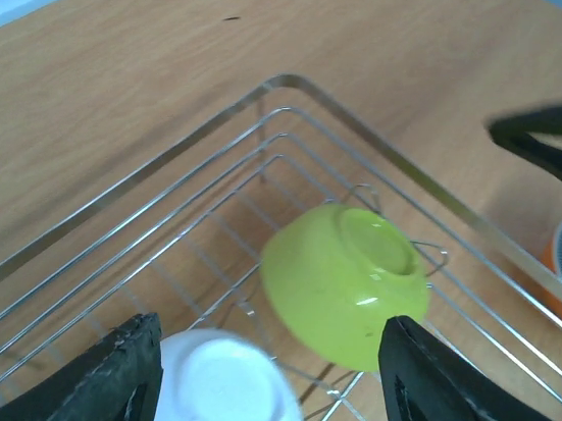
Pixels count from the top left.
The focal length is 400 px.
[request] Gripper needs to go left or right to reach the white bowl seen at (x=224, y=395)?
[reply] left
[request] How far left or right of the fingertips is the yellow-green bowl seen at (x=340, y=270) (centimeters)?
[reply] right 3.7
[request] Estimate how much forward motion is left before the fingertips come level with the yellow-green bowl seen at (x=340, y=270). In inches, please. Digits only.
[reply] 4.3
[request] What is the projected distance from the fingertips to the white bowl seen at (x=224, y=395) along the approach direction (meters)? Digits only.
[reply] 0.061
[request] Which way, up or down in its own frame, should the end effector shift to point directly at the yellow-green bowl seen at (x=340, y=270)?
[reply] down
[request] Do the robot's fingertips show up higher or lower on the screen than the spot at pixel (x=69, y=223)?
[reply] lower
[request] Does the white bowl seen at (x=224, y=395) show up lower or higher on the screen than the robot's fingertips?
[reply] lower
